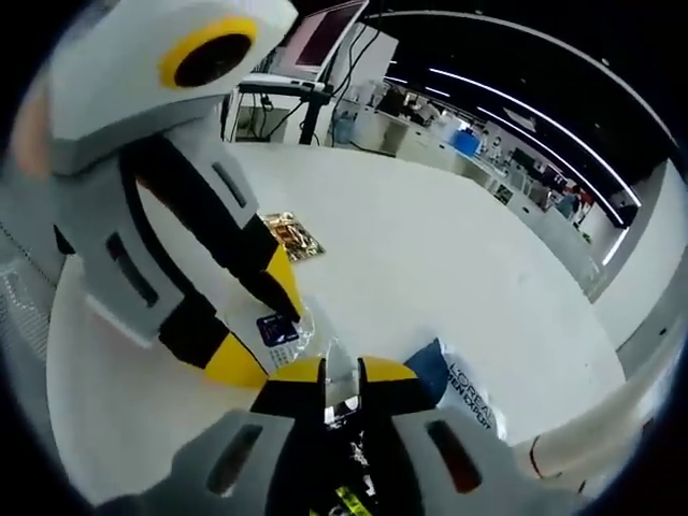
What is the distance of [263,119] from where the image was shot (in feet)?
6.734

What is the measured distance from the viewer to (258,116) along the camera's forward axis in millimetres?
2113

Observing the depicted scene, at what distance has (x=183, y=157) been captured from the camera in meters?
0.070

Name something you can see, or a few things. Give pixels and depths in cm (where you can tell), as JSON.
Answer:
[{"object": "white tube", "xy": [575, 443]}, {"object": "blue sachet", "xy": [454, 383], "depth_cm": 13.2}, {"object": "gold sachet", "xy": [290, 238], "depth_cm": 20.2}]

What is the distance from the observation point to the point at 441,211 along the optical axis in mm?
375

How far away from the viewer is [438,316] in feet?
0.599

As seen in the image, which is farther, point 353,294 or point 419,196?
point 419,196

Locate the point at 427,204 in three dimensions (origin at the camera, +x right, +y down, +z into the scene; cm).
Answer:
(15.1, -9.3, 37.5)

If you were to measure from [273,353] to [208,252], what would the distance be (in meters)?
0.098

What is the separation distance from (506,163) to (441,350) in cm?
531.0

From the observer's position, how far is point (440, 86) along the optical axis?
3900 mm

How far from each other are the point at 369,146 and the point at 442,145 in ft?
4.772

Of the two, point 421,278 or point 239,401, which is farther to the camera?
point 421,278

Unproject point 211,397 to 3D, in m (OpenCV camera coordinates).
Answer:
(-0.070, 0.075, 0.088)

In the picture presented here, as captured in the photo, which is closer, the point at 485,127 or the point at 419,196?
the point at 419,196

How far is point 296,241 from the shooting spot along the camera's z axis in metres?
0.200

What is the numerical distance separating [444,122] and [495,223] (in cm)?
248.2

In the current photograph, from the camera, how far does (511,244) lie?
407mm
